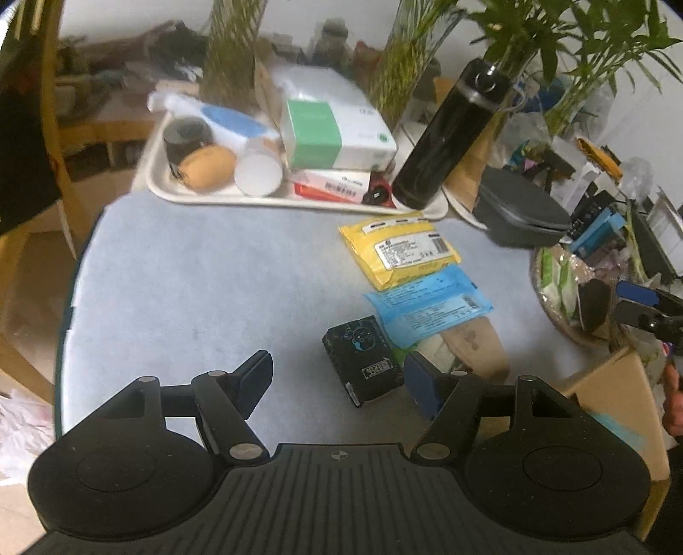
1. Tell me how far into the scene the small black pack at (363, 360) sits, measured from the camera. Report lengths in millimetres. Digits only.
271
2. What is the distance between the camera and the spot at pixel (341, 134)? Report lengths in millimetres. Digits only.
344
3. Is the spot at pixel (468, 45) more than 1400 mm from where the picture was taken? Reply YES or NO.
NO
